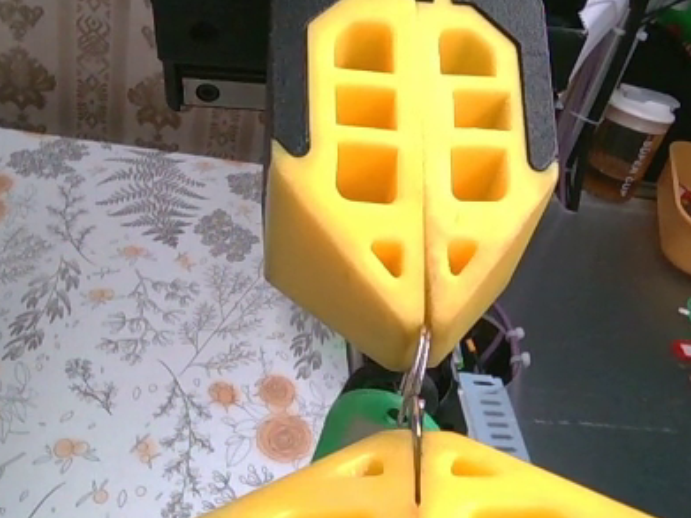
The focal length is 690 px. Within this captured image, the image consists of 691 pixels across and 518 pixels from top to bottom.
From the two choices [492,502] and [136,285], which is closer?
[492,502]

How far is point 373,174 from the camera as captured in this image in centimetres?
11.8

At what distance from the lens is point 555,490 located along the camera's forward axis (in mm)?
73

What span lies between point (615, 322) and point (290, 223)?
2.032 feet

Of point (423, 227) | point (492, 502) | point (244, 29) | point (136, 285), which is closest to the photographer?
point (492, 502)

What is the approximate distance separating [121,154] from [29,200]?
4.37 inches

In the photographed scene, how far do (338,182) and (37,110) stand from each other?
0.738 metres

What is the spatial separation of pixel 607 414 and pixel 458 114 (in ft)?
1.687

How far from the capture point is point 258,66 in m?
0.162

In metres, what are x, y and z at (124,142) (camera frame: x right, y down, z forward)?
(-0.249, -0.133, 0.794)

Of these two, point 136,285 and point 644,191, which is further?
point 644,191

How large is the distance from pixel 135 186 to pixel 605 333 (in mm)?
473

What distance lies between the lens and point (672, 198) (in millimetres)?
770

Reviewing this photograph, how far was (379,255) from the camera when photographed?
11.3 cm

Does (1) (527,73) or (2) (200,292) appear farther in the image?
(2) (200,292)

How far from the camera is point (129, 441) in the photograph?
46.7 centimetres

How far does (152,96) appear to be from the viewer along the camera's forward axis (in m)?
0.760

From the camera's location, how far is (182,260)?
608 millimetres

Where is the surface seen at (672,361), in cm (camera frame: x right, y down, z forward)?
(31.1, 9.8, 63.8)

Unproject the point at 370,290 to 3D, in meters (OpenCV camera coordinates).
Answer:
(0.004, 0.005, 0.109)

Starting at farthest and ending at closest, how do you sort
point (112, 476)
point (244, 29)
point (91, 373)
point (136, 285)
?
1. point (136, 285)
2. point (91, 373)
3. point (112, 476)
4. point (244, 29)

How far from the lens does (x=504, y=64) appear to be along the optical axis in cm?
12.3

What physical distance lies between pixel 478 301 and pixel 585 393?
1.692ft
